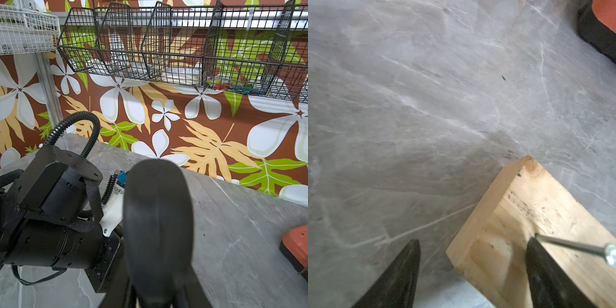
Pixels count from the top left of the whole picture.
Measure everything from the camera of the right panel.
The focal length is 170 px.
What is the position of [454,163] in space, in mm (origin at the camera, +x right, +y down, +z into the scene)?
(-5, 7, 143)

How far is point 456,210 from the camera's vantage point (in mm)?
133

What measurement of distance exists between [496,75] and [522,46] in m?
0.061

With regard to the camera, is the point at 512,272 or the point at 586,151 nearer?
the point at 512,272

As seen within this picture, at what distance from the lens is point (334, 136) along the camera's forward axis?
0.127m

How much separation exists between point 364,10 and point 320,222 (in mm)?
169

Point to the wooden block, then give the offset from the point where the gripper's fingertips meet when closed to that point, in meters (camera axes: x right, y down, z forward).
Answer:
[532, 202], offset (0.038, -0.022, 0.007)

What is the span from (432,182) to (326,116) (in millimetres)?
87

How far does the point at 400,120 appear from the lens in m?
0.141

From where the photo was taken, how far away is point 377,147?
5.19 inches

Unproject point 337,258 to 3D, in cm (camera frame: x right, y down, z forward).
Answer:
(-7.4, 5.9, 10.9)

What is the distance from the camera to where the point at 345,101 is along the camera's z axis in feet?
0.444

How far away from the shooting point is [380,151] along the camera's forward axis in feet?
0.432

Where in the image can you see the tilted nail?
(572, 246)

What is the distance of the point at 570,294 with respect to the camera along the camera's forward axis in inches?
2.31

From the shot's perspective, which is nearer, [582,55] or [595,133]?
[595,133]

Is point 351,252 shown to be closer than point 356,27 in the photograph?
Yes

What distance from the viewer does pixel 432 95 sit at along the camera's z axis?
0.154 metres

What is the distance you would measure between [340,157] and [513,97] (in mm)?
157
